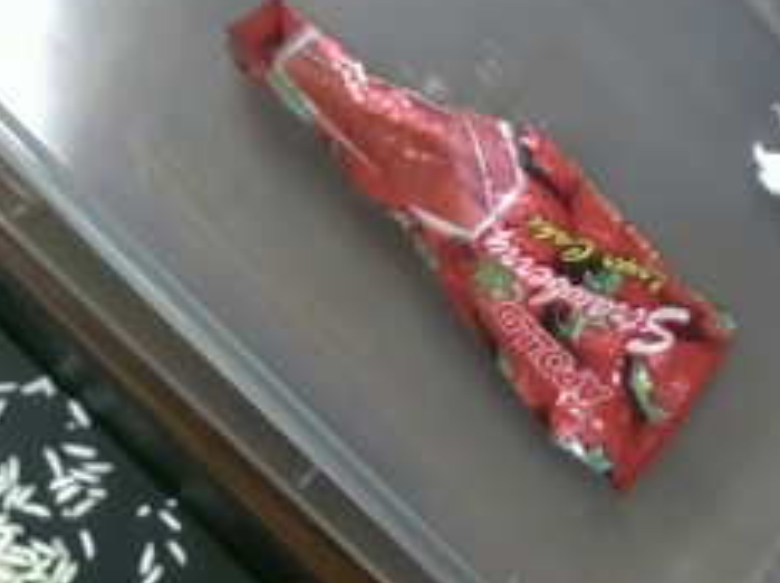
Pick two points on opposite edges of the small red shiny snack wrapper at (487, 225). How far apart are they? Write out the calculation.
Physical size ~ 13.4 cm
Endpoints: (266, 3), (680, 418)
Apparent size = sqrt((680 - 266)**2 + (418 - 3)**2) = 586 px
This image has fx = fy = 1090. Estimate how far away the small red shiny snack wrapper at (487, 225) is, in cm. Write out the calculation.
Depth = focal length * physical size / apparent size = 1090 * 13.4 / 586 = 24.9 cm
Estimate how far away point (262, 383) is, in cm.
15.6
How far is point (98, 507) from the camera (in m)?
0.24
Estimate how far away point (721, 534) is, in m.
0.28
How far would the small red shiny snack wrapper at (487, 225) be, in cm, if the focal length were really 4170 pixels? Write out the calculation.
Depth = focal length * physical size / apparent size = 4170 * 13.4 / 586 = 95.4 cm
